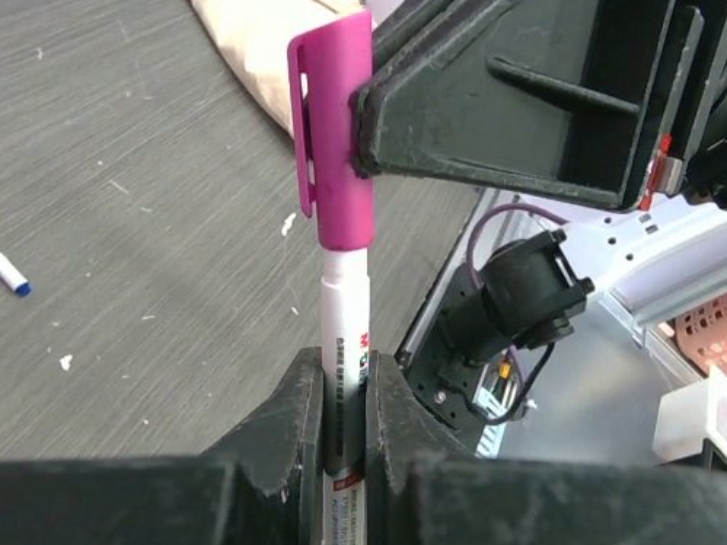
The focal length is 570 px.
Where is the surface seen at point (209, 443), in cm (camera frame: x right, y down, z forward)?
(-10.6, 11.7, 38.1)

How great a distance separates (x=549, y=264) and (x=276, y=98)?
12.12 inches

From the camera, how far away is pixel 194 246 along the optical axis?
457 mm

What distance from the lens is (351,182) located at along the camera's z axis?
10.6 centimetres

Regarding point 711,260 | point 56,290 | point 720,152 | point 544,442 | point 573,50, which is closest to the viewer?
point 573,50

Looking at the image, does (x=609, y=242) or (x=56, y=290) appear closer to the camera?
(x=56, y=290)

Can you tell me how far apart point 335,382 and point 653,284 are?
0.774 metres

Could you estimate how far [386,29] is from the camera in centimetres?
11.8

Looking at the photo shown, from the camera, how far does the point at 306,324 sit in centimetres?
48.3

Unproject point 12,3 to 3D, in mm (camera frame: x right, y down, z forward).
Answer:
(-296, -226, 477)

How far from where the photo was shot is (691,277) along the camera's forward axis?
2.483 feet

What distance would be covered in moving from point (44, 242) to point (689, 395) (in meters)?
0.713

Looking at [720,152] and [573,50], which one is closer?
[573,50]

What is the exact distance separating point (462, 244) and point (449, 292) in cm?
9.7

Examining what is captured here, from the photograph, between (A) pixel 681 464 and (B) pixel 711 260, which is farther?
(B) pixel 711 260

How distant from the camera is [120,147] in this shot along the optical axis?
465mm

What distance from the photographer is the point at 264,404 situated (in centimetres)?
10.4

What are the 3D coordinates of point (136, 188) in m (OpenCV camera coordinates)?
(-0.182, -0.067, 0.454)

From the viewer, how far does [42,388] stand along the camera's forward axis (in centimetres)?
34.0

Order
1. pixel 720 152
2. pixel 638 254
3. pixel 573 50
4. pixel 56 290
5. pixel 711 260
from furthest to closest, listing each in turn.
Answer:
1. pixel 711 260
2. pixel 638 254
3. pixel 56 290
4. pixel 720 152
5. pixel 573 50

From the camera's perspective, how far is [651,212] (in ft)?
1.465

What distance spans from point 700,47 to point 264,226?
40.5 cm

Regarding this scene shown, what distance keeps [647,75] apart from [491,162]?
0.048m
